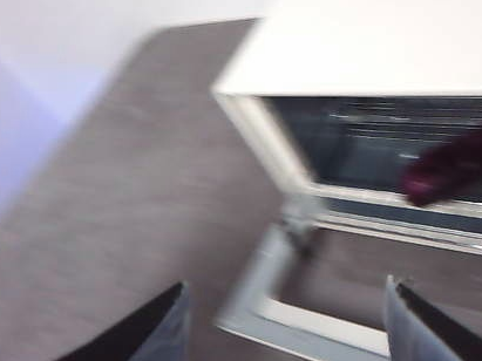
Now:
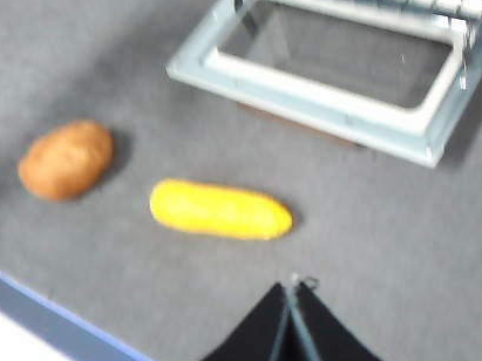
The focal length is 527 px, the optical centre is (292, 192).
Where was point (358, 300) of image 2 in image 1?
out of view
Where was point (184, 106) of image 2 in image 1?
[243, 355]
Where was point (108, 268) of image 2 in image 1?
out of view
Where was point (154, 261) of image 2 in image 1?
out of view
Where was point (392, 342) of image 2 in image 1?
out of view
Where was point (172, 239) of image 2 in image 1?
out of view
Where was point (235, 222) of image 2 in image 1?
out of view
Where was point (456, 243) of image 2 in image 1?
out of view
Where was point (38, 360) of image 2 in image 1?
out of view
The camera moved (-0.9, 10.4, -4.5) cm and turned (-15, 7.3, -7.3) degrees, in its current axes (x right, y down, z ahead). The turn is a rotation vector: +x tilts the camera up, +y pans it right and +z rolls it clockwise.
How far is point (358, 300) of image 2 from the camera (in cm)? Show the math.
In image 1: out of view, so can't triangulate
Depth ≈ 43.9 cm
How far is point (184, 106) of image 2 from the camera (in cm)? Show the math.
In image 1: (243, 355)
Lens distortion: small
Corrected for the turn = (243, 355) rotated by (15, -7.3, 7.3) degrees = (166, 203)
Disparity in y = 203 − 106 = 97 px
Pixels from centre = 203 − 192 = 11 px
Depth = (focal length × move down − pixels from centre × move ahead) ÷ disparity = (527 × 10.4 − 11 × (-4.5)) ÷ 97 = (5480.8 − (-49.5)) ÷ 97 = 5530.3 ÷ 97 = 57.0 cm
